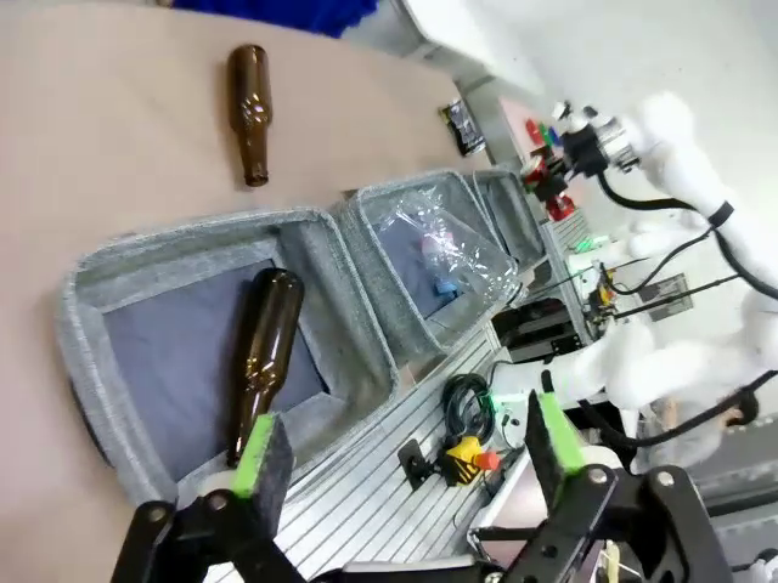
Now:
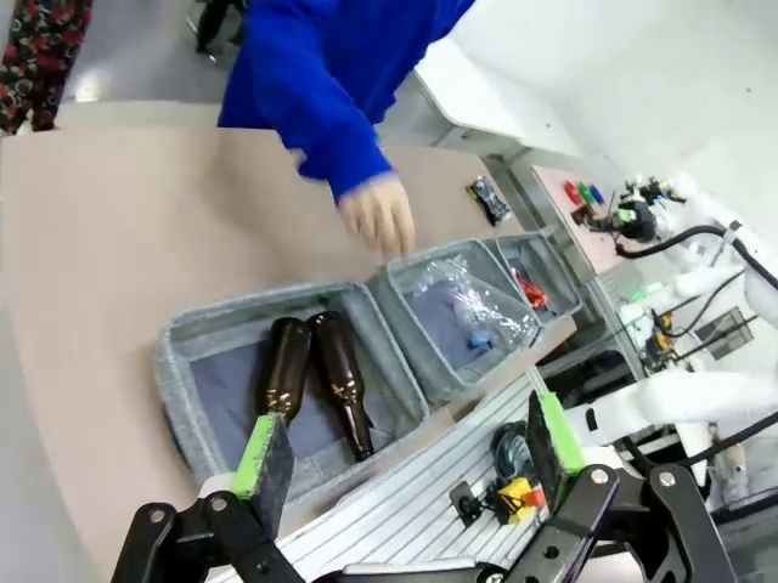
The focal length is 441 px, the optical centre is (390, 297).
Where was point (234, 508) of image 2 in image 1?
on the gripper
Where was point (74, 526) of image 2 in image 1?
out of view
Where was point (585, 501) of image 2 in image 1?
on the gripper
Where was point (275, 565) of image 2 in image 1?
on the gripper
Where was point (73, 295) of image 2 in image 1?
out of view
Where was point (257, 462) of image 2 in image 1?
on the gripper
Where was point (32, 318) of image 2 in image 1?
out of view
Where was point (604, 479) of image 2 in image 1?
on the gripper
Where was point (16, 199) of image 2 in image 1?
out of view
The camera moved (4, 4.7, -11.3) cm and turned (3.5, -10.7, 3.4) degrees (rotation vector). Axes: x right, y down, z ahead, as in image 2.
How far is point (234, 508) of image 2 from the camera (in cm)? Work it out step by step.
Same point in image 1: it moves with the camera, so can't triangulate
Depth ≈ 9.1 cm
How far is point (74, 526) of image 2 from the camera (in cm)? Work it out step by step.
Same point in image 1: out of view, so can't triangulate
Depth ≈ 30.3 cm
